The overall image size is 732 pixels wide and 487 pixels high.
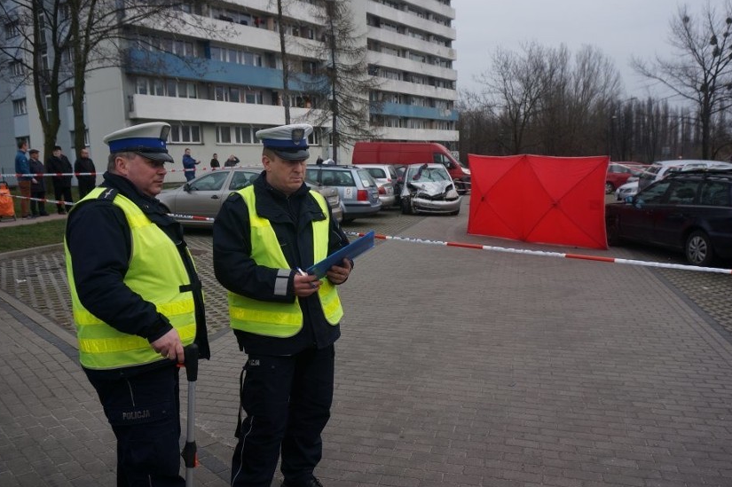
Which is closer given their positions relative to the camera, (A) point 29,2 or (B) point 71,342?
(B) point 71,342

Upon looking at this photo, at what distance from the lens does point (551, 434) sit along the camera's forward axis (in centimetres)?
401

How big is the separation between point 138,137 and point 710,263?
1011 cm

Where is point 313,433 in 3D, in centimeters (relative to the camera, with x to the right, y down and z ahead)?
(-29, 105, 318)

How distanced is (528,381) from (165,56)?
36014mm

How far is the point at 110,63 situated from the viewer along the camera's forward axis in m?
32.3

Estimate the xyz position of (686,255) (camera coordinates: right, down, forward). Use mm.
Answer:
(5865, 227, 10569)

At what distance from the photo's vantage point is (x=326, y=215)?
3206 millimetres

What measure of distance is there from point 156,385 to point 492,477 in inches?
81.3

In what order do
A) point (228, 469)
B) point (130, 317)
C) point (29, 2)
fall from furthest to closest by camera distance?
1. point (29, 2)
2. point (228, 469)
3. point (130, 317)

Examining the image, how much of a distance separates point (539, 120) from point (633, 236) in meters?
30.4

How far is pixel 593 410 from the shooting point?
440 cm

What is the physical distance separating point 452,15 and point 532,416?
263 feet

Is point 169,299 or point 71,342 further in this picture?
point 71,342

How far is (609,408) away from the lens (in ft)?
14.5

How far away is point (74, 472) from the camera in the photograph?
136 inches

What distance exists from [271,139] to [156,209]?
2.31 ft

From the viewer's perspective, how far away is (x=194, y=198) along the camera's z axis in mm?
13684

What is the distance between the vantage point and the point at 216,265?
9.32 feet

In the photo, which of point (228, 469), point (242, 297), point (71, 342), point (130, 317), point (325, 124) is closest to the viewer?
point (130, 317)

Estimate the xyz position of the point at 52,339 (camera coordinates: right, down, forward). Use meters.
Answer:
(-3.21, 0.98, 5.91)

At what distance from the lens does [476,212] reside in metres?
14.1
